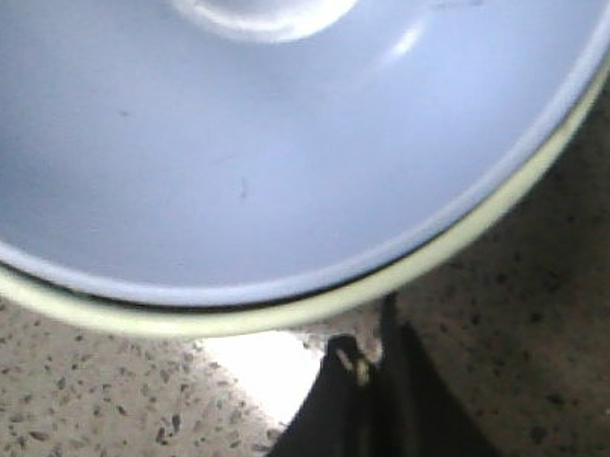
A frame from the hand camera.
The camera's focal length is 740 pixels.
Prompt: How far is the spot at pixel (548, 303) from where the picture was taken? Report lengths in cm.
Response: Approximately 16 cm.

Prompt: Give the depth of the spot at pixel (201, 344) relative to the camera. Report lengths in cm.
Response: I'd estimate 17 cm.

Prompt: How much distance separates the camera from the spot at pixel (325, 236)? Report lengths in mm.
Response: Depth: 113 mm.

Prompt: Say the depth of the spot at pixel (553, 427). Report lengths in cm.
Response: Somewhere near 15 cm.

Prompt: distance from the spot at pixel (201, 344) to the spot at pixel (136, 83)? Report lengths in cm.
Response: That's roughly 6 cm.

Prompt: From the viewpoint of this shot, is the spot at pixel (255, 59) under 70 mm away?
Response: Nope.

